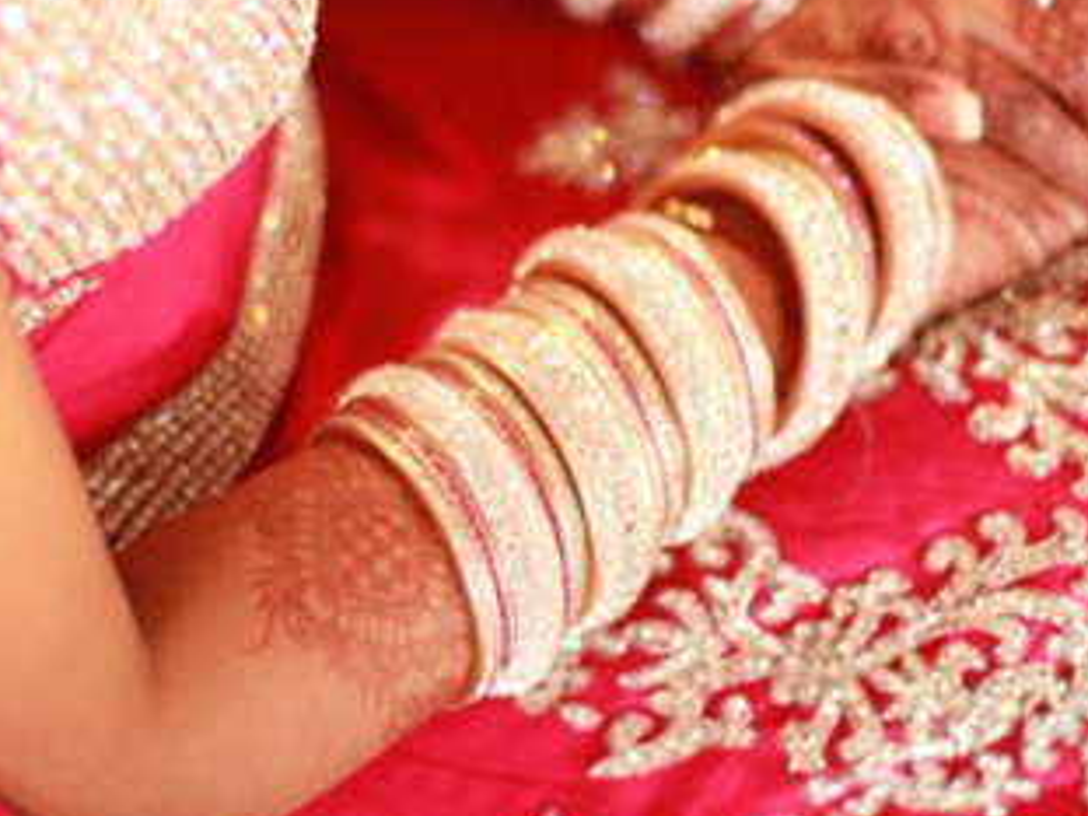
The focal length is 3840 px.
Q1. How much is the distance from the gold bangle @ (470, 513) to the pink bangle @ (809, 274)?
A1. 102 millimetres

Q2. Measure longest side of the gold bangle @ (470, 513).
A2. 66 millimetres

